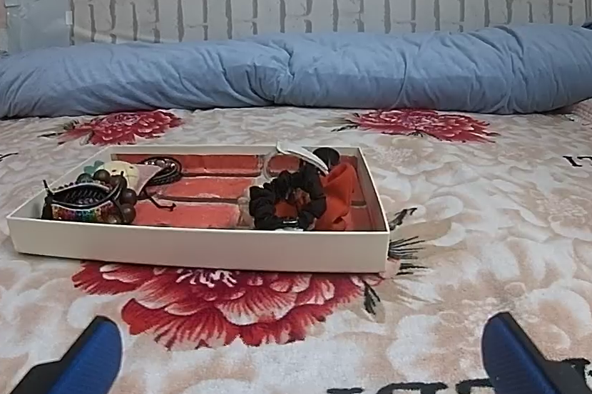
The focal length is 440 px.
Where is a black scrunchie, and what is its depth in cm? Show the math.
Position in the image: (299, 181)
Opposite edges: (253, 220), (322, 189)
Span in the image = √((322 - 253)² + (220 - 189)²) = 76 px
True span ≈ 6.0 cm
Depth = focal length · true span / span in the image = 440 · 6.0 / 76 = 34.7 cm
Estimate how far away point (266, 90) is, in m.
0.92
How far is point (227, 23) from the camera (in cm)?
129.4
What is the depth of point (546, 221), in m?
0.39
